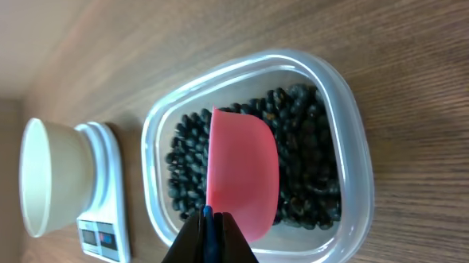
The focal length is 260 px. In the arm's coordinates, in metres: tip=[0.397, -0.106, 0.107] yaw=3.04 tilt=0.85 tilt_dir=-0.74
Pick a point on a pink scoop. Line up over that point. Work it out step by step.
Pink scoop: pixel (237, 171)
Spot straight below the gripper: (260, 207)
Gap right in the image ~ -0.008 m
Gap up in the image ~ 0.016 m
Image right, in the arm's axes = (cos(yaw), sin(yaw)) = (cos(3.04), sin(3.04)) = (-0.995, 0.101)
Image up, in the arm's axes = (-sin(yaw), cos(yaw)) = (-0.101, -0.995)
Move = gap right * image right + gap up * image up = -0.008 * (-0.995, 0.101) + 0.016 * (-0.101, -0.995) = (0.006, -0.017) m
Target = tip + move = (0.397, -0.106) + (0.006, -0.017) = (0.403, -0.123) m
Length of the move = sqrt(0.006**2 + (-0.017)**2) = 0.018 m
Already lined up (within 0.02 m)? 0.018 < 0.02, so yes
